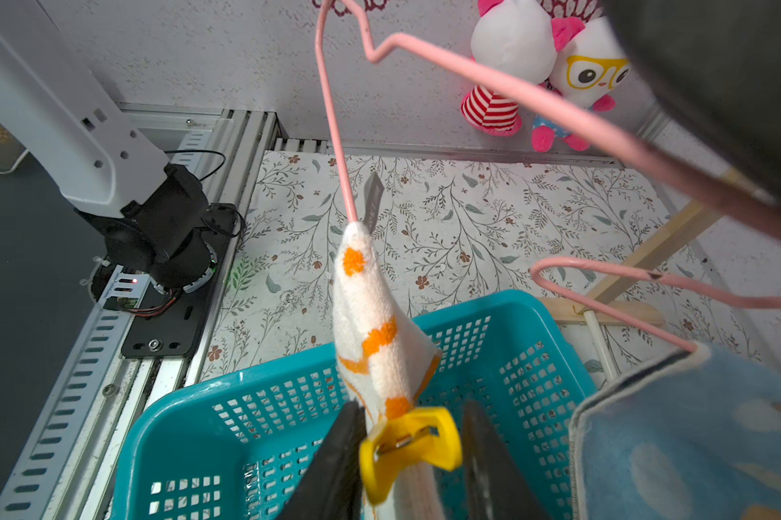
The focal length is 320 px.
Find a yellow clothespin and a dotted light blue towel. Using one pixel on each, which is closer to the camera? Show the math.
Yellow clothespin: at (401, 442), depth: about 9.0 cm
Dotted light blue towel: at (686, 454), depth: about 24.8 cm
Comparison: 9.0 < 24.8
Answer: yellow clothespin
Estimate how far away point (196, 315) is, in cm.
37.0
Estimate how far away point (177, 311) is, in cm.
37.0
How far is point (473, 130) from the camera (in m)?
0.644
